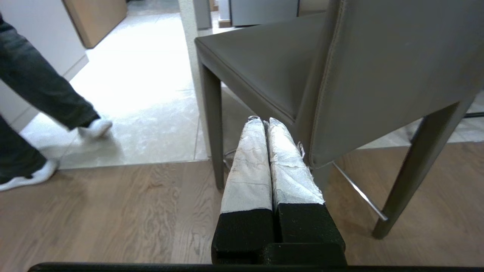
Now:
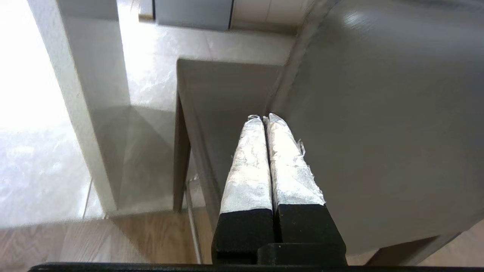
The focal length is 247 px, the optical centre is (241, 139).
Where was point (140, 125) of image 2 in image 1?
[228, 100]
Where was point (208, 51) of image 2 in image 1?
hidden
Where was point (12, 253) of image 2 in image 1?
[154, 178]
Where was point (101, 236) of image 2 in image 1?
[207, 171]
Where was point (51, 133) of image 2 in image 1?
[167, 108]
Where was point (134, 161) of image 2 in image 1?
[226, 124]
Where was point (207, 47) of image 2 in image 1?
hidden
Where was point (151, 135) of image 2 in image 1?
[237, 106]
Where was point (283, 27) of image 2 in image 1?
hidden
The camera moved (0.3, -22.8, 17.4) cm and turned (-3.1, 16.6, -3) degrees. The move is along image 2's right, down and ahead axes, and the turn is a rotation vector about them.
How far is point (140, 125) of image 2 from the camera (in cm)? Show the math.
Same point in image 1: (228, 100)
Lens distortion: small
Without the rotation = (228, 100) rotated by (3.1, -16.6, 3) degrees = (155, 81)
Disparity in y = 81 − 125 = -44 px
Pixels from centre = 81 − 139 = -58 px
Depth = (focal length × move down − pixels from centre × move ahead) ÷ disparity = (247 × (-22.8) − (-58) × 17.4) ÷ (-44) = (-5631.6 − (-1009.2)) ÷ (-44) = -4622.4 ÷ (-44) = 105.1 cm
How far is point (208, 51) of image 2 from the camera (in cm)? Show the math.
Same point in image 1: hidden, so can't triangulate
Depth by eye ≈ 154.1 cm
